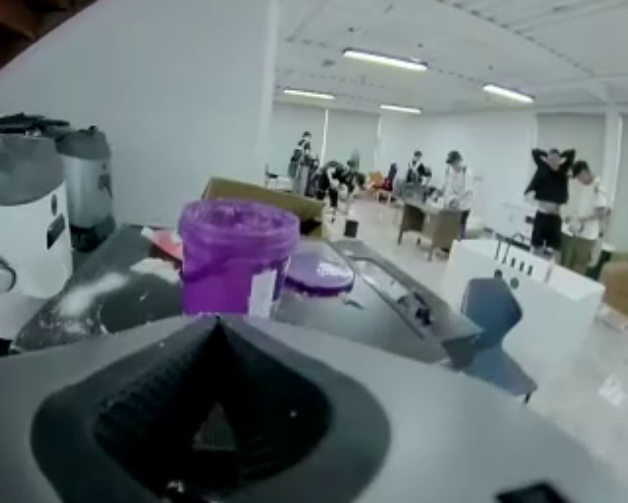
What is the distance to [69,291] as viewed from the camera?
0.371 m

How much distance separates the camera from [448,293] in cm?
349.6

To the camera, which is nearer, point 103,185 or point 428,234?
point 103,185

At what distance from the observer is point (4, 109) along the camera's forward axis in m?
0.934

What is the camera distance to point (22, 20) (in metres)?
0.678

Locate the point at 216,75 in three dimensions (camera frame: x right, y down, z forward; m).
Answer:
(-0.508, -0.980, 1.398)

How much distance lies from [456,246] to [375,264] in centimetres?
214.7

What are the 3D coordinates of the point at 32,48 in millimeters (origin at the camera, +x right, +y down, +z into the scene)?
(-1484, -1046, 853)

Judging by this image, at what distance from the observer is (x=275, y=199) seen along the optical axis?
1.305 meters

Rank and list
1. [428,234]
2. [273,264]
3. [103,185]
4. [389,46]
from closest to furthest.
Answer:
[273,264] < [103,185] < [389,46] < [428,234]

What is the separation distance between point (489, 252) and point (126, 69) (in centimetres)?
352.7

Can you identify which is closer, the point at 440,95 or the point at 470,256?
the point at 470,256

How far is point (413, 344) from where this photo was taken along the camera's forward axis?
0.482m

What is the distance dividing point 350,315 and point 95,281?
439 mm

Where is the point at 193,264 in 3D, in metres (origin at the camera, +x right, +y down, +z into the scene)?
(-0.149, 0.021, 0.357)

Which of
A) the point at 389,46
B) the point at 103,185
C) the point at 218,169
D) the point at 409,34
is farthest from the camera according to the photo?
the point at 389,46

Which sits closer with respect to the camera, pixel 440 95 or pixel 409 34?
pixel 409 34

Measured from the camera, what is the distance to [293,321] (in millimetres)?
483

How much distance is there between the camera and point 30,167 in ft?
1.305

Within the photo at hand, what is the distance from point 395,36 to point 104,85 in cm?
344.2

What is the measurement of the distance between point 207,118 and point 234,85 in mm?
259

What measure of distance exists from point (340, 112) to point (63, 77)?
4.563m

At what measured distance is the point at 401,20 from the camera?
2.654 meters
